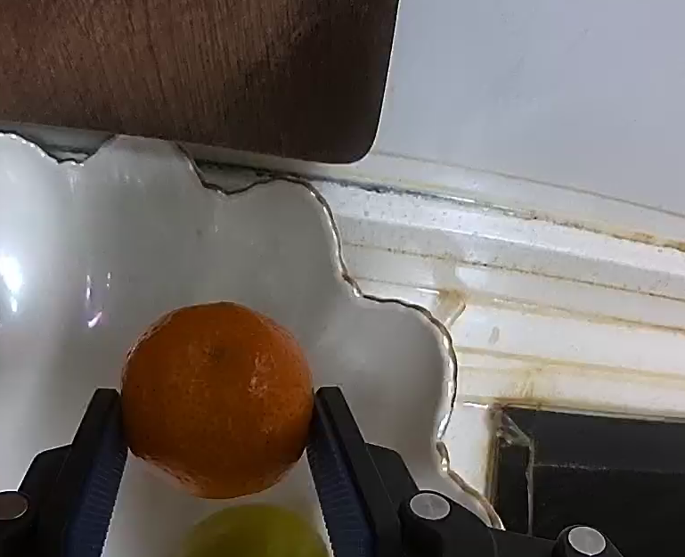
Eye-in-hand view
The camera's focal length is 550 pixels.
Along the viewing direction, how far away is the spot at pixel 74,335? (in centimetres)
20.3 centimeters

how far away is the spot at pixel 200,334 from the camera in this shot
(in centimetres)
10.9 centimeters

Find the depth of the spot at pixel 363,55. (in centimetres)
11.7 centimeters

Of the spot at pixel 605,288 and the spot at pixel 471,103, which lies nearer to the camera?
The spot at pixel 471,103

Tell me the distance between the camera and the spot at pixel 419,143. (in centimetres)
19.1 centimeters

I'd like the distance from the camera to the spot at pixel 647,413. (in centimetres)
21.9 centimeters

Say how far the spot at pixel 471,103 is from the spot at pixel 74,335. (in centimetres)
17.5 centimeters

